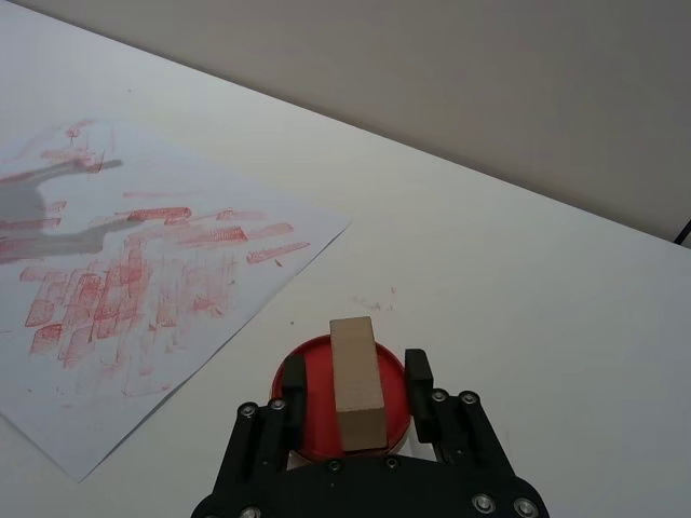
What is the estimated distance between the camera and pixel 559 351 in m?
0.24

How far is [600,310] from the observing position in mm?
259

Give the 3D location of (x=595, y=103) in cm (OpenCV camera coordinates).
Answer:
(18.5, -11.6, 31.3)

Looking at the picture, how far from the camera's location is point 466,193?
1.105 feet

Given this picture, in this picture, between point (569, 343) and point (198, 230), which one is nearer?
point (569, 343)

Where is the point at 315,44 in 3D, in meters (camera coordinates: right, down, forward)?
(-0.031, -0.207, 0.407)

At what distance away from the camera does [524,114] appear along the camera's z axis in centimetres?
34.1

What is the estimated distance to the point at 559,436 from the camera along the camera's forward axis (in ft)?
0.65

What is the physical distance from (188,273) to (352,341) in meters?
0.14

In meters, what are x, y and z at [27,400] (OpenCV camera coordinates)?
(-0.148, 0.065, 0.193)

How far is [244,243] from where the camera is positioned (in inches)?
11.10

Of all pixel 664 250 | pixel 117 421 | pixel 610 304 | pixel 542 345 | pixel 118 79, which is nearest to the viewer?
pixel 117 421

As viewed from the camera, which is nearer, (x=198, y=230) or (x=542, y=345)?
(x=542, y=345)

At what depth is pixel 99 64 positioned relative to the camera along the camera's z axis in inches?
19.57

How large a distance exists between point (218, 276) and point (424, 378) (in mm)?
151

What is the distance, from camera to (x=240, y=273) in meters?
0.26

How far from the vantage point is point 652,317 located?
0.846 feet

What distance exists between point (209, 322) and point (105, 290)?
6.8 cm

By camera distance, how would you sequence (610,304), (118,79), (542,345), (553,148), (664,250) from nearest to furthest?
(542,345) → (610,304) → (664,250) → (553,148) → (118,79)

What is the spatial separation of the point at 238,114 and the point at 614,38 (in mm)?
319

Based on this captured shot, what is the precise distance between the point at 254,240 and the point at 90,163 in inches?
6.70

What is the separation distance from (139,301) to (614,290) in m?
0.29

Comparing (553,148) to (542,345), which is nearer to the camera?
(542,345)
